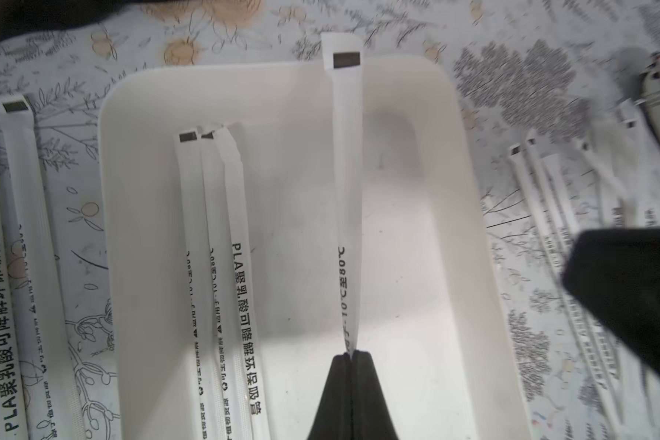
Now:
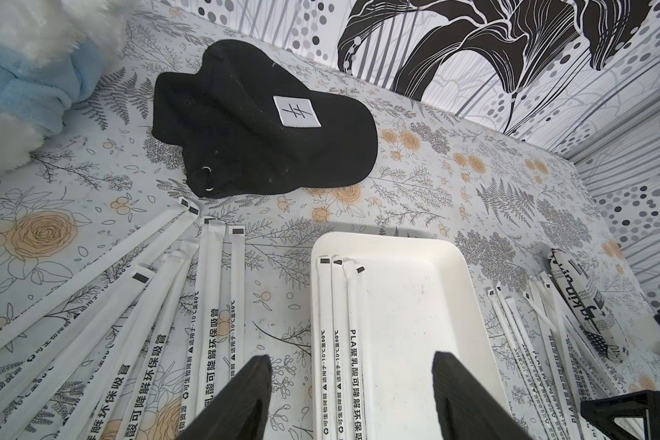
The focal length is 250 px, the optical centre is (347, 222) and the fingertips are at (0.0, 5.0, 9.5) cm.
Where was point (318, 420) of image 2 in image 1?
[189, 378]
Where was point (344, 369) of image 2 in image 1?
[225, 305]
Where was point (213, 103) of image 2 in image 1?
out of view
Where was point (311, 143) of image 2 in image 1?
out of view
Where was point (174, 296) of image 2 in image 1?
out of view
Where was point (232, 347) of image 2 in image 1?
[30, 295]
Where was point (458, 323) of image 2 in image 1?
[441, 208]
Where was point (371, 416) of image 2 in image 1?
[276, 362]
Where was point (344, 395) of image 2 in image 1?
[228, 339]
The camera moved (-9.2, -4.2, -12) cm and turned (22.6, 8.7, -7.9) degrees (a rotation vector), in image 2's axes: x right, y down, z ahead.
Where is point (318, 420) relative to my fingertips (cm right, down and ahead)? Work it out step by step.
Same point in image 1: (189, 378)
Lens distortion: small
Without the rotation = (189, 378) rotated by (-22.6, -8.7, 7.9) degrees = (-15, 576)
Parallax in x = -15 - 318 = -333 px
Pixels from centre = -15 - 347 = -362 px
Depth = (focal length × move right - pixels from centre × move ahead) / parallax = (250 × (-9.2) - (-362) × (-12)) / (-333) = (-2300 - 4344) / (-333) = -6644 / (-333) = 20.0 cm
Right of the camera ≈ -2.3 cm
Down from the camera ≈ 14.9 cm
From the fingertips = (right, down, depth) - fingertips = (-2.3, 14.9, 20.0) - (0.0, 5.0, 9.5) = (-2.3, 9.9, 10.5) cm
Would closing now pinch that exact spot? no
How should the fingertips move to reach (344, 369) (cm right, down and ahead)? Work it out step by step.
Same point in image 1: (225, 305)
Lens distortion: small
Without the rotation = (225, 305) rotated by (-22.6, -8.7, 7.9) degrees = (110, 428)
Parallax in x = 110 - 344 = -234 px
Pixels from centre = 110 - 347 = -237 px
Depth = (focal length × move right - pixels from centre × move ahead) / parallax = (250 × (-9.2) - (-237) × (-12)) / (-234) = (-2300 - 2844) / (-234) = -5144 / (-234) = 22.0 cm
Right of the camera ≈ -0.3 cm
Down from the camera ≈ 12.2 cm
From the fingertips = (right, down, depth) - fingertips = (-0.3, 12.2, 22.0) - (0.0, 5.0, 9.5) = (-0.3, 7.2, 12.5) cm
Would closing now pinch that exact spot? no
